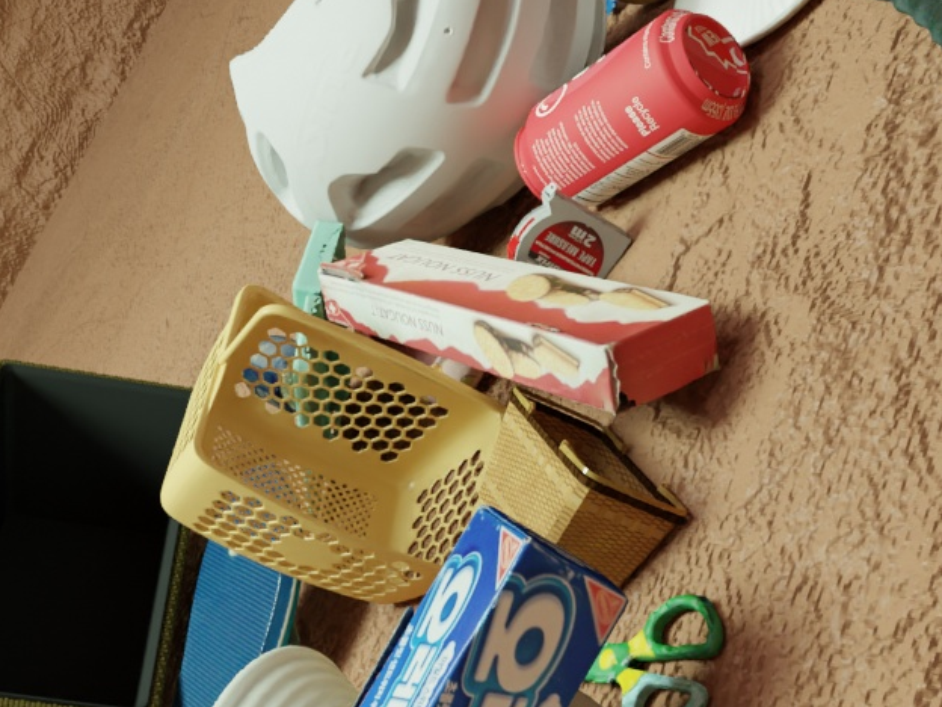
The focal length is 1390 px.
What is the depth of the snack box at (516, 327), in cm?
78.1
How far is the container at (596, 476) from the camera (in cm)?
69.9
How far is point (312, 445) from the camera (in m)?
0.730
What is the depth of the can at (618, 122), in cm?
83.5
